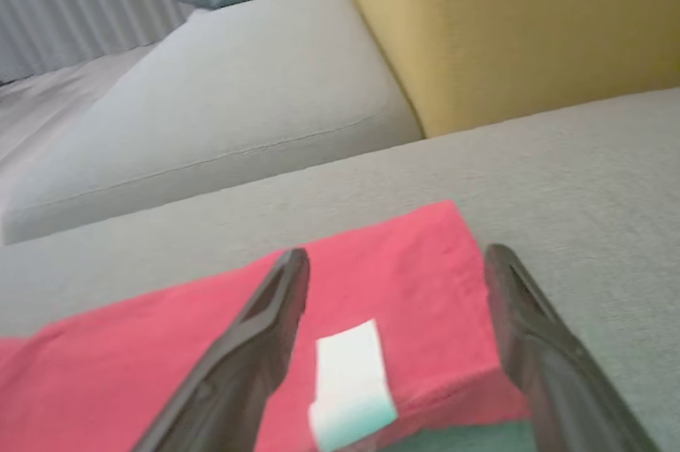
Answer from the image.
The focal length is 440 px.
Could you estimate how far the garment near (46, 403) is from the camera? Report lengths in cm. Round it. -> Its depth is about 18cm.
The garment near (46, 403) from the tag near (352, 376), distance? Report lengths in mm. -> Straight line: 132mm.
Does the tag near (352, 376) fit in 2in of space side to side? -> Yes
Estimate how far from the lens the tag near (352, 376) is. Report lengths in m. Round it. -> Roughly 0.16m.
